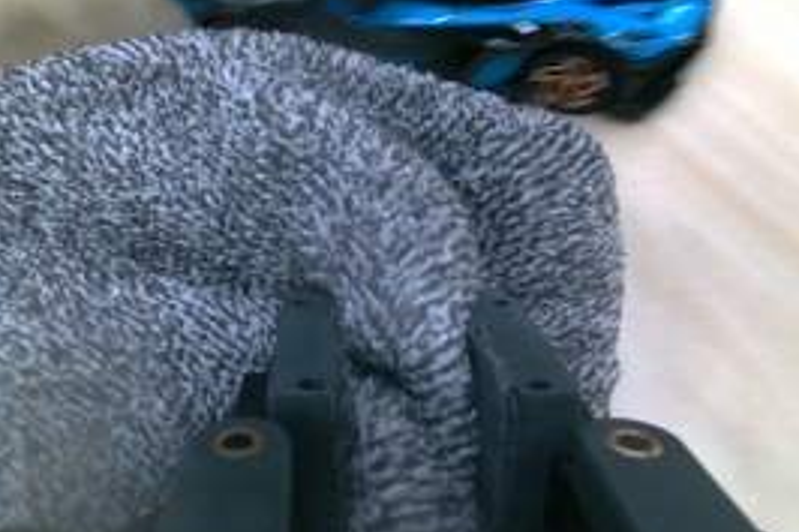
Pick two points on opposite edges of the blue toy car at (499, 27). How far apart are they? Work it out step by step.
True size ≈ 13.0 cm
Edges: (205, 27), (707, 27)
Size in pixels = 707 - 205 = 502 px
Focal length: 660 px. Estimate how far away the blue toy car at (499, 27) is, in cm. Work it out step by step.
Depth = focal length × true size / size in pixels = 660 × 13.0 / 502 = 17.1 cm
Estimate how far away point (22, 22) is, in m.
0.227
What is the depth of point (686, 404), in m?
0.138
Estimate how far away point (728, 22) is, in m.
0.178
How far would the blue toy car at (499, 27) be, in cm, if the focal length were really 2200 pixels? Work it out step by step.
Depth = focal length × true size / size in pixels = 2200 × 13.0 / 502 = 57.0 cm
